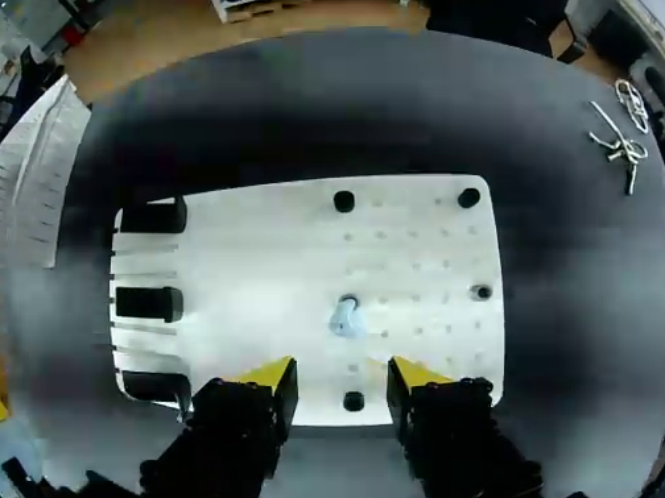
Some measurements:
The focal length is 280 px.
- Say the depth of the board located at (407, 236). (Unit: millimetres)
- Roughly 166 millimetres.
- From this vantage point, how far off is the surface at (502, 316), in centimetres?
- Roughly 15.2 centimetres.
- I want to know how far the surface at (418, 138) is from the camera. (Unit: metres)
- Roughly 0.186 metres.
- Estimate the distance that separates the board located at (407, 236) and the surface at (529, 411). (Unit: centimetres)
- Roughly 16.4 centimetres.
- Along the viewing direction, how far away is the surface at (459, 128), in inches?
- Roughly 7.3 inches.
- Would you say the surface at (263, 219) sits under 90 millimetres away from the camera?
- No.
